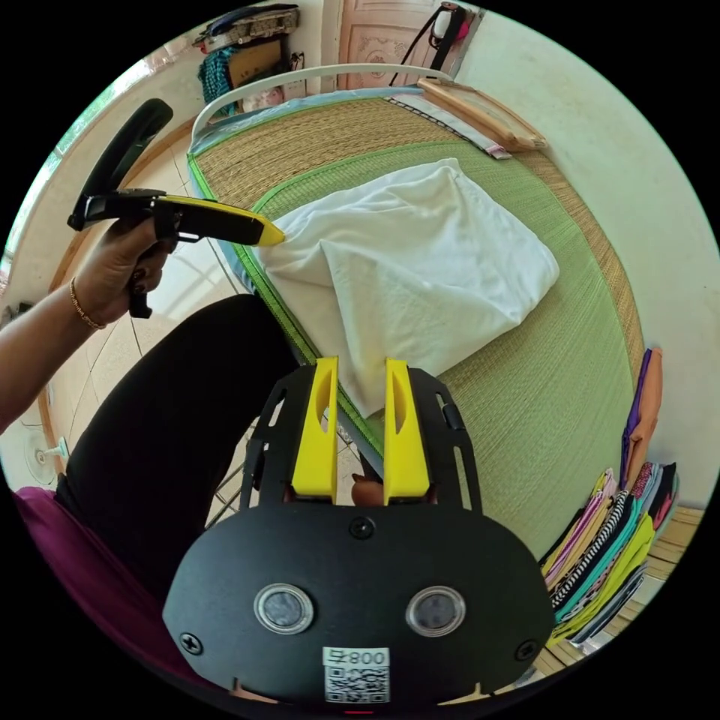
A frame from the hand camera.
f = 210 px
Looking through the camera, the point at x=546, y=406 is about 24.3 cm away.
Along the camera's viewing axis, the point at x=436, y=468 is 6.5 cm out.
In camera coordinates, the point at x=438, y=187 has a depth of 23.7 cm.
The distance from the camera to the point at x=526, y=441 is 23.6 cm.
